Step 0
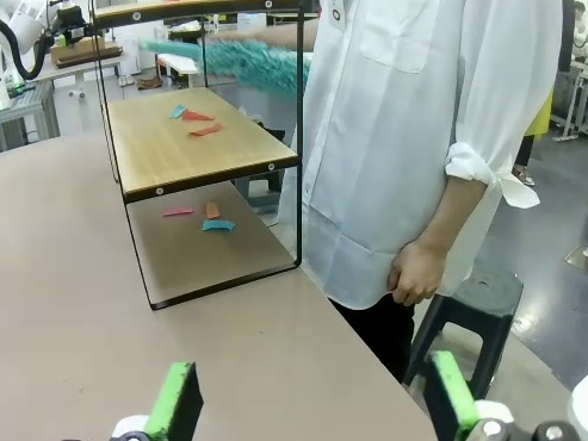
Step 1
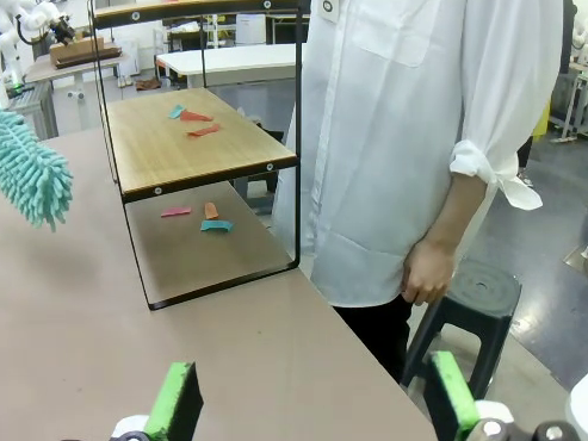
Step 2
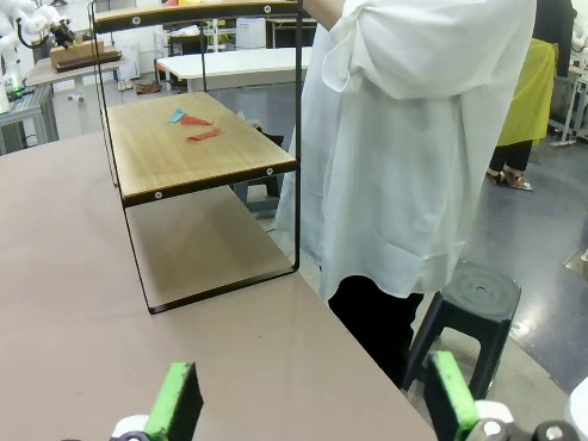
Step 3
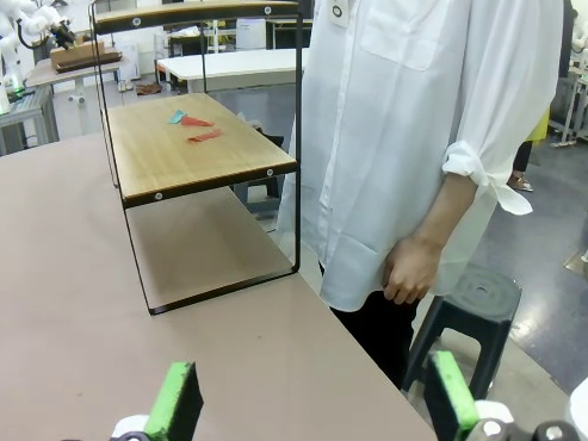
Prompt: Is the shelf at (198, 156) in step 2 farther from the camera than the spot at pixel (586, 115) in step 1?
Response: no

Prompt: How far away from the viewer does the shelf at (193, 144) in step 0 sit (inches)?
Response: 20.9 in

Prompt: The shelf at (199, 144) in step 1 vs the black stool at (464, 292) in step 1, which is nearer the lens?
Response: the shelf

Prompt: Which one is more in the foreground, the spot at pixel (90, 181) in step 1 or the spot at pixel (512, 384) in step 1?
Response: the spot at pixel (90, 181) in step 1

